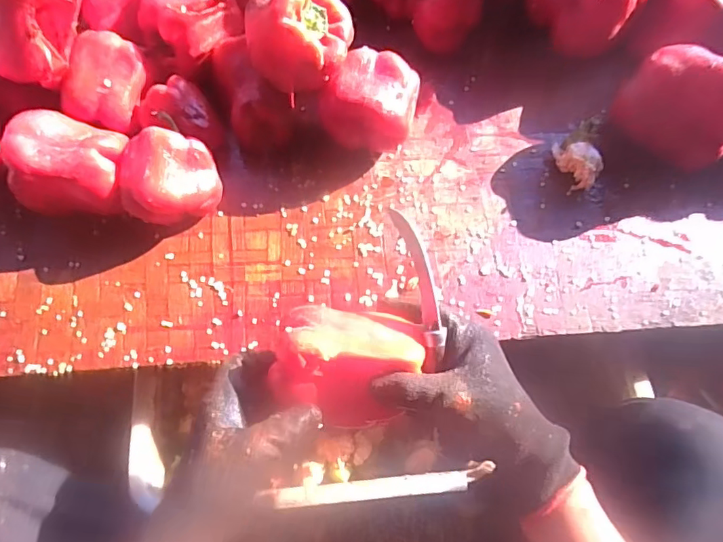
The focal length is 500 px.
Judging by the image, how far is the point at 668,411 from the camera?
0.368m

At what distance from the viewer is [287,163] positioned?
0.506 meters

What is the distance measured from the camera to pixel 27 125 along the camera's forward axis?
42.3 cm

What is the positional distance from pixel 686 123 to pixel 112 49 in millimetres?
514

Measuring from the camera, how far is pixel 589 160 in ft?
1.586

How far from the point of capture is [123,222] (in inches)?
18.97

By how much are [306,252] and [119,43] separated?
25.5cm

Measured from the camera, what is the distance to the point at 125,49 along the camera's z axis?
0.464m

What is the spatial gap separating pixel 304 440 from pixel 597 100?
0.464 metres

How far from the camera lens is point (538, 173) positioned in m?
0.510

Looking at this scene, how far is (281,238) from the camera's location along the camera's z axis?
1.568 feet

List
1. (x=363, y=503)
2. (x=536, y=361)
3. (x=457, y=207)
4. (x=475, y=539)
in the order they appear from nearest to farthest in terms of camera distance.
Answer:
(x=475, y=539) < (x=363, y=503) < (x=457, y=207) < (x=536, y=361)

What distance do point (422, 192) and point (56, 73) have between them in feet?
1.141

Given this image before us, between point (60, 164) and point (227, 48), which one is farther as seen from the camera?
point (227, 48)

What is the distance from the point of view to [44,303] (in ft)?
1.472

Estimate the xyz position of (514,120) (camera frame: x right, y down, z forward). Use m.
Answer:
(0.156, -0.154, 0.533)

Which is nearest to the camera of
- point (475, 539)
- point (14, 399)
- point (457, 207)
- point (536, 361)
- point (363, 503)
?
point (475, 539)

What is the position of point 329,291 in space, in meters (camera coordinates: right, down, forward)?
(-0.030, 0.020, 0.459)

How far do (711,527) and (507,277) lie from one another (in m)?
0.236

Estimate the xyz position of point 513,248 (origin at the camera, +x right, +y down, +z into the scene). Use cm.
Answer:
(14.3, -2.0, 48.0)

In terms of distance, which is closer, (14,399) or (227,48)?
(227,48)

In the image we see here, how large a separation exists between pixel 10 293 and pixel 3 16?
23.6 centimetres

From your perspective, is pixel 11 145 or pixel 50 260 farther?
pixel 50 260
